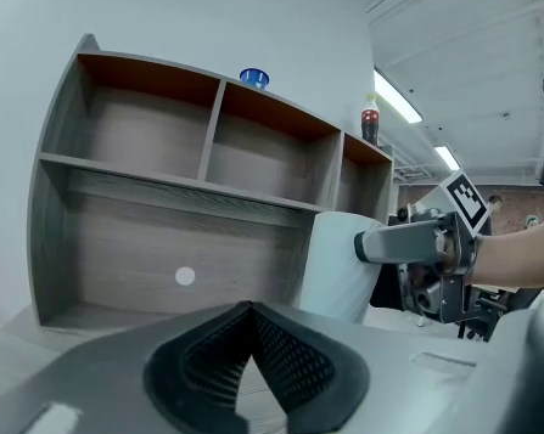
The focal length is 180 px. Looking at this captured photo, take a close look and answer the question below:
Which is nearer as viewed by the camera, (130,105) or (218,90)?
(218,90)

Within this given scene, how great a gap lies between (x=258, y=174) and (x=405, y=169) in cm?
540.1

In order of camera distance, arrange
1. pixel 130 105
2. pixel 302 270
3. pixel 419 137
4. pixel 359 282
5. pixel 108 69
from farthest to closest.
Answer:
1. pixel 419 137
2. pixel 302 270
3. pixel 130 105
4. pixel 108 69
5. pixel 359 282

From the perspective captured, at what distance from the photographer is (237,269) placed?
1.583ft

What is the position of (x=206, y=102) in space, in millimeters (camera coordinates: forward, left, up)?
(384, 155, 279)

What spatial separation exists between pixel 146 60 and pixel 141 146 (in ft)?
0.628

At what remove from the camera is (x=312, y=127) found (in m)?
0.450

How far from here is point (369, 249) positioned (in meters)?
0.143

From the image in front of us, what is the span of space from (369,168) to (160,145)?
2.206 feet

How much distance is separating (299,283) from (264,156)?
1.224 feet

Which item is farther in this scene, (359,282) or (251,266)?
(251,266)

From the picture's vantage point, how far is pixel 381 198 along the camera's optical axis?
1.915 feet

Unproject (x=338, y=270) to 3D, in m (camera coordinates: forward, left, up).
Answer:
(0.159, -0.060, -0.048)

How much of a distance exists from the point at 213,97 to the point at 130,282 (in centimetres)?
48.6

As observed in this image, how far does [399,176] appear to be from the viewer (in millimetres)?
4725

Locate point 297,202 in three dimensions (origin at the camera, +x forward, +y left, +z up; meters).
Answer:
(0.390, -0.055, 0.031)

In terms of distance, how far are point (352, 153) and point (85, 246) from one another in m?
0.798

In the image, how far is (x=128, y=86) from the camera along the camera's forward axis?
30.0 cm

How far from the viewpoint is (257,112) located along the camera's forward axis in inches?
16.30

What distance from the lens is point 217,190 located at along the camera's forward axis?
314 millimetres

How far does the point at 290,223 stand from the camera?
530 mm

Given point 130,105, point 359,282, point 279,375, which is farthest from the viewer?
point 130,105

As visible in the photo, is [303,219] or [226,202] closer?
[226,202]
